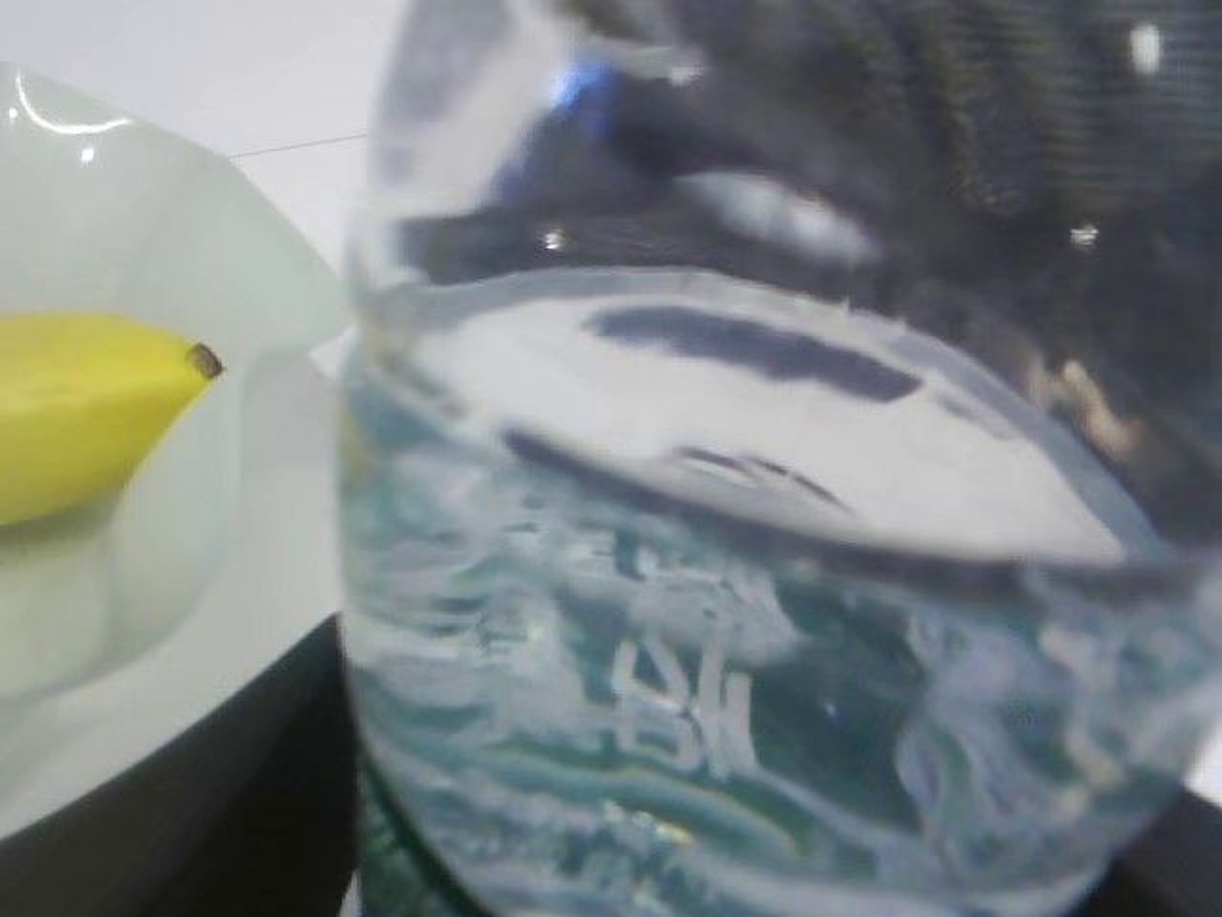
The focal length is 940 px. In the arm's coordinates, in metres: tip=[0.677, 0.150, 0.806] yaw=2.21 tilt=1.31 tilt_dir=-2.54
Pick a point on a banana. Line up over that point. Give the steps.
Banana: at (96, 383)
Going straight down, the gripper lands at: (585, 853)
Gap right in the image: about -0.088 m
Gap up in the image: about 0.052 m
Image right, in the arm's axes = (cos(yaw), sin(yaw)) = (cos(2.21), sin(2.21)) = (-0.597, 0.803)
Image up, in the arm's axes = (-sin(yaw), cos(yaw)) = (-0.803, -0.597)
Move = gap right * image right + gap up * image up = -0.088 * (-0.597, 0.803) + 0.052 * (-0.803, -0.597) = (0.011, -0.102) m
New position = tip + move = (0.677, 0.150) + (0.011, -0.102) = (0.688, 0.048) m
Distance to move = sqrt(0.011^2 + (-0.102)^2) = 0.103 m
Lined up before moving (within 0.02 m)? 0.103 >= 0.02, so no
